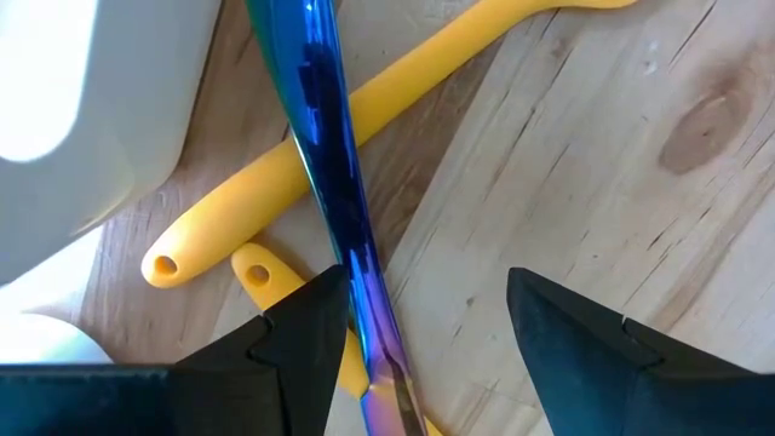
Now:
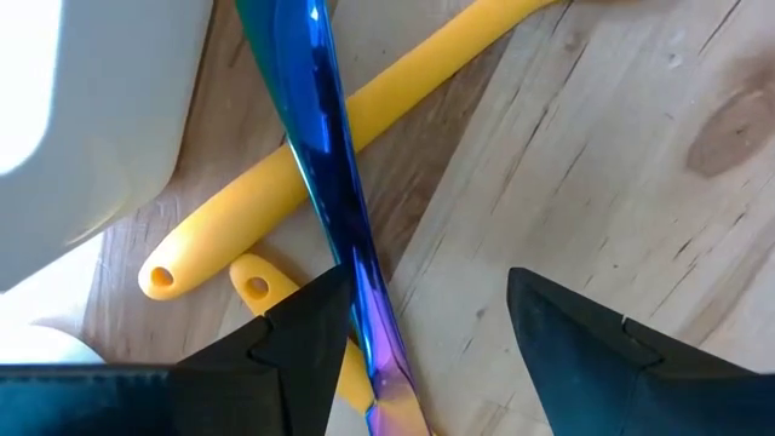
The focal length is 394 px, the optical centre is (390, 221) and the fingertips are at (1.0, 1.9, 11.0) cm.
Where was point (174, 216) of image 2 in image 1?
[177, 206]
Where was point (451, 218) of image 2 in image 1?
[443, 211]
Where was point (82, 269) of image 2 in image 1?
[83, 258]
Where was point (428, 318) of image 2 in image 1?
[420, 305]
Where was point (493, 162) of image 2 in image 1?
[484, 159]
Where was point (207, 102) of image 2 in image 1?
[212, 97]
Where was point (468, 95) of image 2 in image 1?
[461, 94]
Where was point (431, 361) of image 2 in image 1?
[422, 346]
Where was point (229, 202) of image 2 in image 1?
[231, 194]
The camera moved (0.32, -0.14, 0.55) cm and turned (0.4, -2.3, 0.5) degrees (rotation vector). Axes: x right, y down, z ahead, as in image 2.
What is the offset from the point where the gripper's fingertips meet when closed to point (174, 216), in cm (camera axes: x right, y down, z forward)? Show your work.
Match in image 1: (177, 206)
Lens distortion: small
Corrected for the turn = (177, 206) rotated by (-0.4, 2.3, -0.5) degrees = (197, 211)
Shift in x = 197 - 174 = 23 px
Pixels from centre = 197 - 390 = -193 px
Depth = (focal length · move right - pixels from centre · move ahead) / shift = (394 · 0.32 - (-193) · 0.55) / 23 = (126.08 - (-106.15)) / 23 = 232.23 / 23 = 10.1 cm
Right of the camera = (x - centre x) · depth / focal length = (174 - 390) · 10.1 / 394 = -5.5 cm
Down from the camera = (y - centre y) · depth / focal length = (216 - 221) · 10.1 / 394 = -0.1 cm
From the fingertips = (right, down, depth) - fingertips = (-5.5, -0.1, 10.1) - (1.0, 1.9, 11.0) = (-6.5, -2.0, -0.9) cm
Between the fingers? no
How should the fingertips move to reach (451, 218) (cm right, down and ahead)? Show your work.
Match in image 1: (443, 211)
Lens distortion: small
Corrected for the turn = (443, 211) rotated by (-0.4, 2.3, -0.5) degrees = (459, 213)
Shift in x = 459 - 451 = 8 px, too small to triangulate
Depth by eye ≈ 10.0 cm
Right of the camera = (x - centre x) · depth / focal length = (451 - 390) · 10.0 / 394 = 1.5 cm
Down from the camera = (y - centre y) · depth / focal length = (218 - 221) · 10.0 / 394 = -0.1 cm
From the fingertips = (right, down, depth) - fingertips = (1.5, -0.1, 10.0) - (1.0, 1.9, 11.0) = (0.5, -2.0, -1.0) cm
Between the fingers? no
